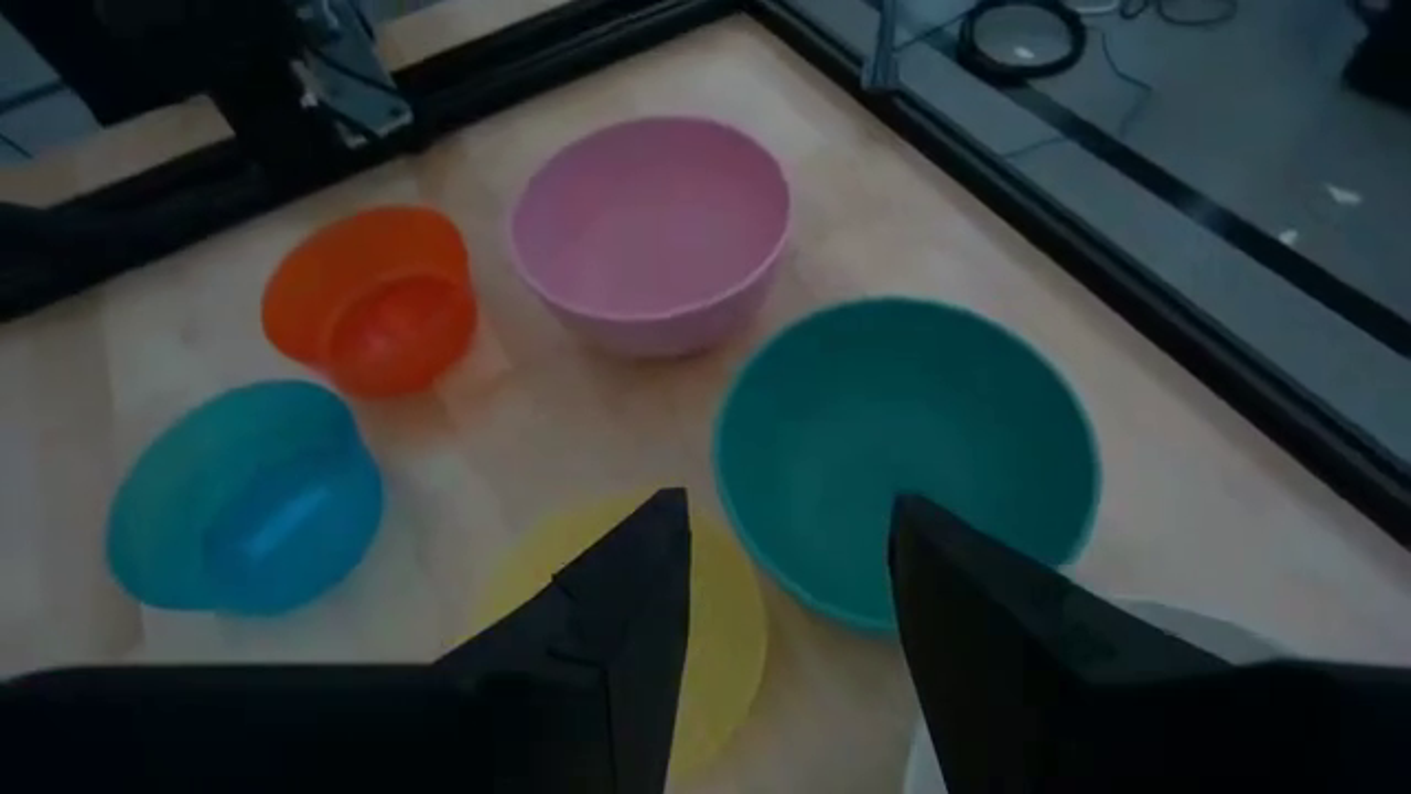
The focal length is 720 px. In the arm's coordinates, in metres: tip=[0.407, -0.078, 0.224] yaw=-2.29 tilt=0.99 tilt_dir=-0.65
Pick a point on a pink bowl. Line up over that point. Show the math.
Pink bowl: pixel (651, 232)
Spot straight below the gripper: (793, 767)
Error right in the image: about -0.068 m
Error up in the image: about 0.285 m
Image right, in the arm's axes = (cos(yaw), sin(yaw)) = (cos(-2.29), sin(-2.29)) = (-0.659, -0.752)
Image up, in the arm's axes = (-sin(yaw), cos(yaw)) = (0.752, -0.659)
Move = error right * image right + error up * image up = -0.068 * (-0.659, -0.752) + 0.285 * (0.752, -0.659) = (0.259, -0.137) m
Target = tip + move = (0.407, -0.078) + (0.259, -0.137) = (0.666, -0.215) m
Length of the move = sqrt(0.259^2 + (-0.137)^2) = 0.293 m
Lined up already (within 0.02 m)? 0.293 >= 0.02, so no
